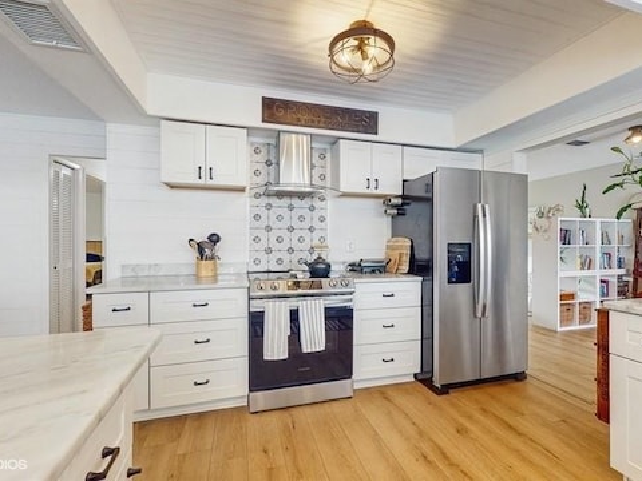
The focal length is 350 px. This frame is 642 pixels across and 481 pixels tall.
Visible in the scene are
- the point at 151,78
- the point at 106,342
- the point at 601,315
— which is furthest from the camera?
the point at 151,78

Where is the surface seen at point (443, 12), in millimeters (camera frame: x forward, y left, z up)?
(1981, -707, 1306)

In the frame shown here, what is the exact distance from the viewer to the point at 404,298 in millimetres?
3014

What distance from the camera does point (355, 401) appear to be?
2730 mm

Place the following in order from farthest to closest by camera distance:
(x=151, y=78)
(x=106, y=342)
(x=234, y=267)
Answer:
1. (x=234, y=267)
2. (x=151, y=78)
3. (x=106, y=342)

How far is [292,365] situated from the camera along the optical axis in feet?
8.74

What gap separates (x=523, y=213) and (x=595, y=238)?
309 centimetres

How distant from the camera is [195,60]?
259cm

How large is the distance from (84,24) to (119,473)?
1866mm

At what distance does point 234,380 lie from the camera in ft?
8.61

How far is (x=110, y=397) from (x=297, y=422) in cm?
192

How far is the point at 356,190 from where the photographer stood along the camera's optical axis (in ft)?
10.7

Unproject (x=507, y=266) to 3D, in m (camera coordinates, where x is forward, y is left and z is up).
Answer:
(2.97, -1.63, -0.23)

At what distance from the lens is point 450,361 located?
9.29 ft

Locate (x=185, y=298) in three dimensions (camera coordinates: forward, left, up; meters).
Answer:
(2.54, 0.95, -0.41)

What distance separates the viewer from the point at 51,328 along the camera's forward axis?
357cm

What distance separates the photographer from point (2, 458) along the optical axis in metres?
0.55

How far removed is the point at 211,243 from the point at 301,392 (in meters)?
1.44

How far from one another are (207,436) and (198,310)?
813mm

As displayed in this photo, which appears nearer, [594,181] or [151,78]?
[151,78]

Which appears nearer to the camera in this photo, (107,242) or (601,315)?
(601,315)

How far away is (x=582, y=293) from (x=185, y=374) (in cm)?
550

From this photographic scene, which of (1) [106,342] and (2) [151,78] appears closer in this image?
(1) [106,342]
